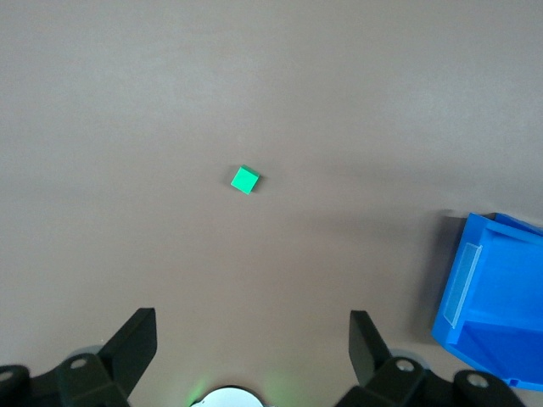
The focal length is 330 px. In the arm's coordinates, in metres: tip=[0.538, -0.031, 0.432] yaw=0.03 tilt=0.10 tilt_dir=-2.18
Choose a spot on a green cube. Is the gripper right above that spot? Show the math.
Green cube: pixel (246, 178)
Going straight down, the gripper lands at: (283, 200)
Gap right in the image ≈ -0.061 m
Gap up in the image ≈ 0.043 m
Image right, in the arm's axes = (cos(yaw), sin(yaw)) = (cos(0.03), sin(0.03)) = (1.000, 0.030)
Image up, in the arm's axes = (-sin(yaw), cos(yaw)) = (-0.030, 1.000)
Move = gap right × image right + gap up × image up = -0.061 × (1.000, 0.030) + 0.043 × (-0.030, 1.000) = (-0.062, 0.041) m
New position = tip + move = (0.538, -0.031) + (-0.062, 0.041) = (0.476, 0.010) m
Distance to move = √((-0.062)² + 0.041²) = 0.074 m
Lined up (within 0.02 m)? 0.074 ≥ 0.02, so no
